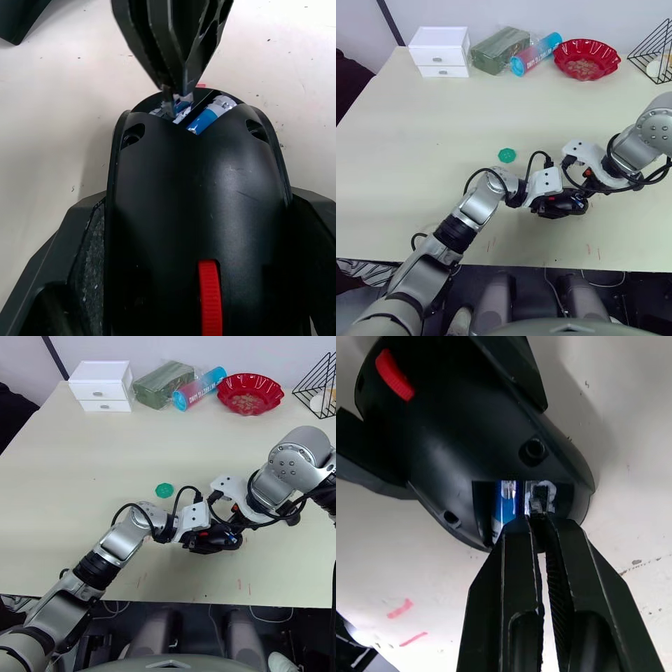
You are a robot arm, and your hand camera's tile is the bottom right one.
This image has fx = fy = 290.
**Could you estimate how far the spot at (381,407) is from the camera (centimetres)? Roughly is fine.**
11 centimetres

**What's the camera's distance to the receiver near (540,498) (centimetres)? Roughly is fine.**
11 centimetres

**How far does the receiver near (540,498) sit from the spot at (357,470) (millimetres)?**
67 millimetres

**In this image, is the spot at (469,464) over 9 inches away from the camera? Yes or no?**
No

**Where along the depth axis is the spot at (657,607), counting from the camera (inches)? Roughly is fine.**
6 inches

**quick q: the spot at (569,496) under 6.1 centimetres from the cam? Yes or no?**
No

